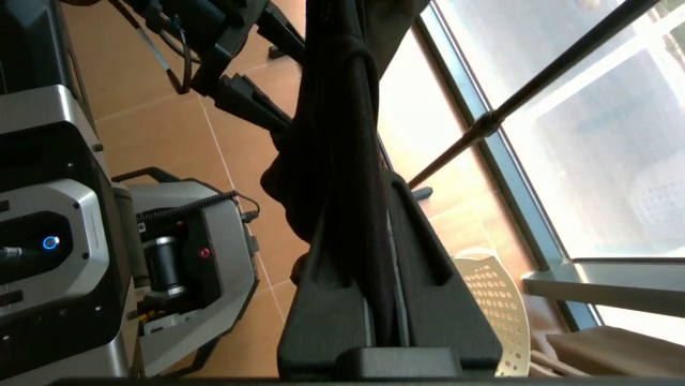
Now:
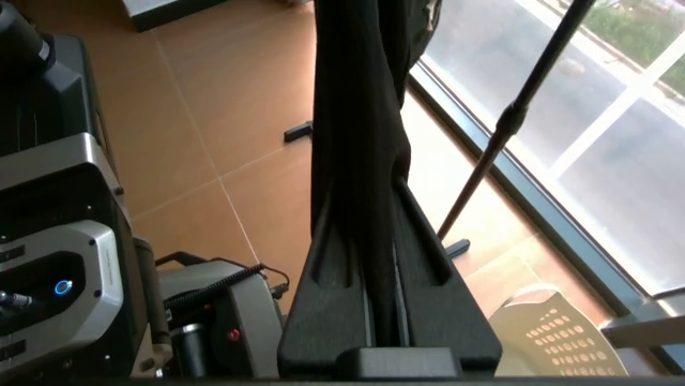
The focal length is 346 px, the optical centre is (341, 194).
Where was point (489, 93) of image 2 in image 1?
[487, 41]
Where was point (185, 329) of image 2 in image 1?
[159, 241]
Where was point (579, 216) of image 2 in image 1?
[536, 181]
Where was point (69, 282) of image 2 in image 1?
[56, 238]
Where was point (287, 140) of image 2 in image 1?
[271, 57]
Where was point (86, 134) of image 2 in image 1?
[60, 87]
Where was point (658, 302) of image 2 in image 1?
[575, 265]
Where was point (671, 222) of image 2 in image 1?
[607, 205]
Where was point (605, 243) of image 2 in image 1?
[549, 209]
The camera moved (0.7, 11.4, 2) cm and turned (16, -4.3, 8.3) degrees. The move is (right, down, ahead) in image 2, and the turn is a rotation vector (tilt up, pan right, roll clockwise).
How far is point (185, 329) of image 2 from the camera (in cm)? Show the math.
Match in image 1: (159, 241)
Lens distortion: small
Without the rotation = (159, 241) rotated by (-16, 4.3, -8.3) degrees = (192, 369)
Parallax in y = 369 - 329 = 40 px
Pixels from centre = 369 - 194 = 175 px
Depth = (focal length * move down - pixels from centre * move ahead) / parallax = (346 * 11.4 - 175 * 2) / 40 = (3944.4 - 350) / 40 = 3594.4 / 40 = 89.9 cm
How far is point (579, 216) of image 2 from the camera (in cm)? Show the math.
Match in image 1: (536, 181)
Lens distortion: small
Without the rotation = (536, 181) rotated by (-16, 4.3, -8.3) degrees = (579, 248)
Parallax in y = 248 - 216 = 32 px
Pixels from centre = 248 - 194 = 54 px
Depth = (focal length * move down - pixels from centre * move ahead) / parallax = (346 * 11.4 - 54 * 2) / 32 = (3944.4 - 108) / 32 = 3836.4 / 32 = 119.9 cm
